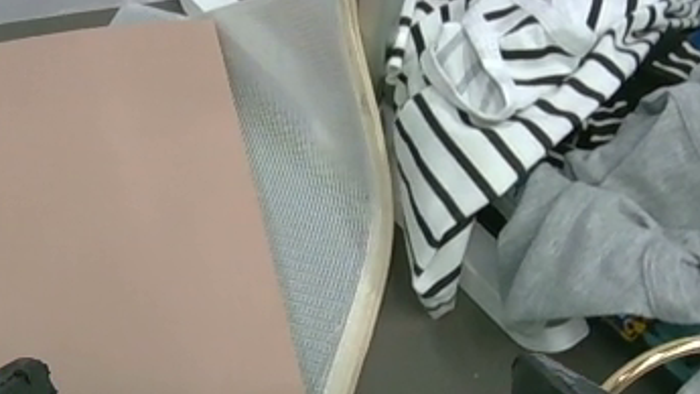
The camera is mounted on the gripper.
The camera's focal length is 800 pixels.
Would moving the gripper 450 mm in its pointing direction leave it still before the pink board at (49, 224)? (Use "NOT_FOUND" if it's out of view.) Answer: No
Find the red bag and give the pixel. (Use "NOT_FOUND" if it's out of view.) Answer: NOT_FOUND
